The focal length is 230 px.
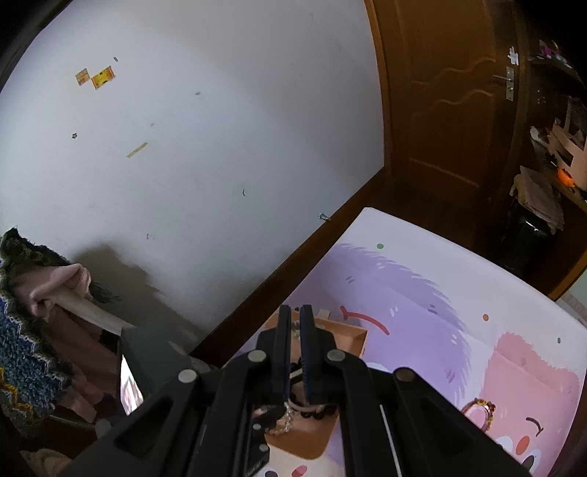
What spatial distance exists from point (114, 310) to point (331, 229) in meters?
1.16

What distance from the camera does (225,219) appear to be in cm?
78.9

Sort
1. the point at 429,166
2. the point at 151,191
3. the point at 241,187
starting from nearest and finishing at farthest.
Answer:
the point at 151,191 → the point at 241,187 → the point at 429,166

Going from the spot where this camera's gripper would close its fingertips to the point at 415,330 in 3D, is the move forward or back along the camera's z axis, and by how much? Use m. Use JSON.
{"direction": "forward", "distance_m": 0.147}

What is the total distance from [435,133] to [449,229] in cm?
60.6

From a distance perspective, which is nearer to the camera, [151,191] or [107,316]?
[107,316]

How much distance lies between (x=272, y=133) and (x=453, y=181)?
3.968 feet

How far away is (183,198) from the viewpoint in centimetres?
63.5

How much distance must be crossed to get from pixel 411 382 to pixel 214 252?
834 mm

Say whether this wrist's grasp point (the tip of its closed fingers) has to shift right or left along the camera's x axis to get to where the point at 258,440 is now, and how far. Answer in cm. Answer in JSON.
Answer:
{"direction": "left", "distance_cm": 3.0}

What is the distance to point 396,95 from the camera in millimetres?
1029

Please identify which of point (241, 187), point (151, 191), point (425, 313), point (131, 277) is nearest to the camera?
point (425, 313)

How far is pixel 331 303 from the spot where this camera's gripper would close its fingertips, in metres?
0.22

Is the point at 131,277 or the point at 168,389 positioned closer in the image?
the point at 168,389

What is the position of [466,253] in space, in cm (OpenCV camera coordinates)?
(31.6, 0.1, 32.4)

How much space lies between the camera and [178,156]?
55.5 centimetres

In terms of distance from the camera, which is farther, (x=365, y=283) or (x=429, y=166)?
(x=429, y=166)

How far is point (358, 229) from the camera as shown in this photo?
0.42 meters

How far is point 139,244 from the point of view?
0.59 metres

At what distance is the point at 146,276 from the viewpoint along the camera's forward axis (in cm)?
64.7

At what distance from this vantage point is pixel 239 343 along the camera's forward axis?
1002mm

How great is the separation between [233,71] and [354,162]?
87.3 centimetres

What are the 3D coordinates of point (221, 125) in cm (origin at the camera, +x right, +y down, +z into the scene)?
(-22.6, -40.1, 59.8)

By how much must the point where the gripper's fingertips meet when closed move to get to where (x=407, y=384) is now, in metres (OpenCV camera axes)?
(0.037, 0.008, -0.070)

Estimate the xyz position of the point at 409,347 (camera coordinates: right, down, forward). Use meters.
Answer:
(0.161, 0.132, 0.264)

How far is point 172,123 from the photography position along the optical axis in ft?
1.61

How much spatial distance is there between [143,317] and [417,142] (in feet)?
5.78
